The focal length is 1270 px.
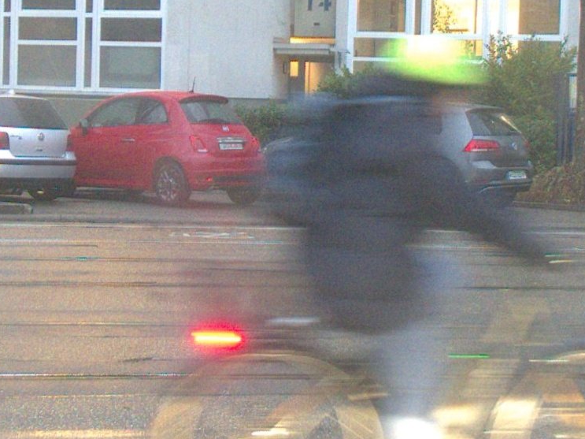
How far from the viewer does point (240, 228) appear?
395 centimetres

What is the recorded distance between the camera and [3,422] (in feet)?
19.3

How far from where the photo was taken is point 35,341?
7.45m

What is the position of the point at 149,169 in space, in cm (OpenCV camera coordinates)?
(-193, -64, 1717)

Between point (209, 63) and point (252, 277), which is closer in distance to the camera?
point (252, 277)

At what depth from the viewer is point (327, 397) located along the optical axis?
406cm

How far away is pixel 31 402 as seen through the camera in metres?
6.10

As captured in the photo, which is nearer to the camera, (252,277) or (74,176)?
(252,277)

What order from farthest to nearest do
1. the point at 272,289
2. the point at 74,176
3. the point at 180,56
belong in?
the point at 180,56 → the point at 74,176 → the point at 272,289

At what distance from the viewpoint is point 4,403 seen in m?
6.01

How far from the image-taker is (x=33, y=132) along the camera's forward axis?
16.2 meters

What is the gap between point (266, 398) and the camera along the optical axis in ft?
13.4

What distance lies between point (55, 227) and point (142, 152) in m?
3.38

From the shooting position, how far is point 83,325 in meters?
7.95

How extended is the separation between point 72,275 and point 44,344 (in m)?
2.76

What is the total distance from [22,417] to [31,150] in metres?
10.6

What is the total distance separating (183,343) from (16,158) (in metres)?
12.4

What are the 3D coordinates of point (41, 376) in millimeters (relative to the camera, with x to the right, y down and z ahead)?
(-1323, 784, 6676)

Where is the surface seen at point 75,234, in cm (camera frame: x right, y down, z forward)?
(-223, 15, 1304)

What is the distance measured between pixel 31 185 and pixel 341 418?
504 inches

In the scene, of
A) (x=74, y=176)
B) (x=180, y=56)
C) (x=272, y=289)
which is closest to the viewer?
(x=272, y=289)

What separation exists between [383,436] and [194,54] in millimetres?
21511

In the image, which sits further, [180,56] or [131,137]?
[180,56]
